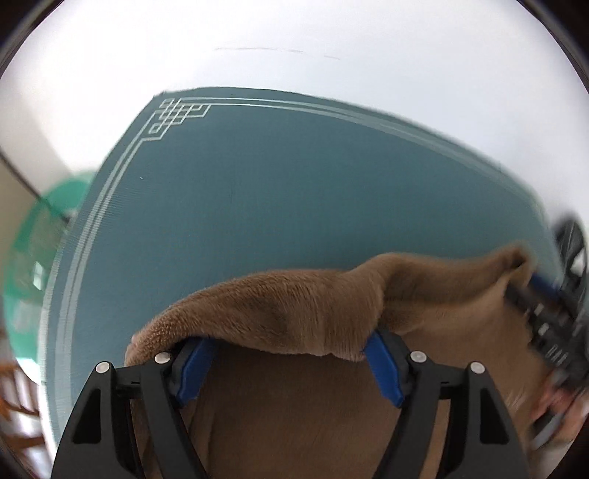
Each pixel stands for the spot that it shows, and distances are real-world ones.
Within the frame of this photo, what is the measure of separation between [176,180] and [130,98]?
0.764 feet

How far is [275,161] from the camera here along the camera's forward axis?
0.620 feet

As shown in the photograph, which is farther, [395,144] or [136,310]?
[395,144]

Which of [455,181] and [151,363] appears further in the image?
[455,181]

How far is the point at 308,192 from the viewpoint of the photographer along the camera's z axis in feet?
0.59

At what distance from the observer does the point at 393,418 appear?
10.8cm

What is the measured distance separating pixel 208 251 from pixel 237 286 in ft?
0.21

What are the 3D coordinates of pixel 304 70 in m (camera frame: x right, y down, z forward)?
(0.017, -0.223, 0.220)

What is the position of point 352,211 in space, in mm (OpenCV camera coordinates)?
(49, -30, 177)

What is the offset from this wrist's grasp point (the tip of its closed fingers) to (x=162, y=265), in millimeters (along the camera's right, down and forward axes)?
(-92, -23, 13)

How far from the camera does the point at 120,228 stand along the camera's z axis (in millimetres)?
150

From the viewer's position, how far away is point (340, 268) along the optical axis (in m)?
0.16

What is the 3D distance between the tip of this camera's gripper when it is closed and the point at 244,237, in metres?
0.06

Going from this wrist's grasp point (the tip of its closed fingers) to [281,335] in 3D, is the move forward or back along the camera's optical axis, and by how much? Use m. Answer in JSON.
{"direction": "back", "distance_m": 0.032}

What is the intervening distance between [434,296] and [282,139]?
0.19m

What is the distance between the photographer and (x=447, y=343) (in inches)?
5.04

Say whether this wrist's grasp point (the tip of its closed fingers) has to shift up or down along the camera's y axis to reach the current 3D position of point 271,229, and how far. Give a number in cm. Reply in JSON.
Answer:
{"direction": "up", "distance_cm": 4.8}

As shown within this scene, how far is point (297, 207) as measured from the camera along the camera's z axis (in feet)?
0.56

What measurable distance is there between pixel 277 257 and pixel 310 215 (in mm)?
42

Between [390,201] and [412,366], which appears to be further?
[390,201]

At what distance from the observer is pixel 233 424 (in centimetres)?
9.9

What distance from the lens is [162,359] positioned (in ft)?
0.22

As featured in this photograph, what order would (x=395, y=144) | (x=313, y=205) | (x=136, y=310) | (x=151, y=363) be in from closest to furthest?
(x=151, y=363) < (x=136, y=310) < (x=313, y=205) < (x=395, y=144)

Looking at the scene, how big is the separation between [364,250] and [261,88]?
241 mm

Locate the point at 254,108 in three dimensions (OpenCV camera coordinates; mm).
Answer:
(-42, -160, 222)

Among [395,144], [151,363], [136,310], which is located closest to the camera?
[151,363]

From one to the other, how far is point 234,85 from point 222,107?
4.8cm
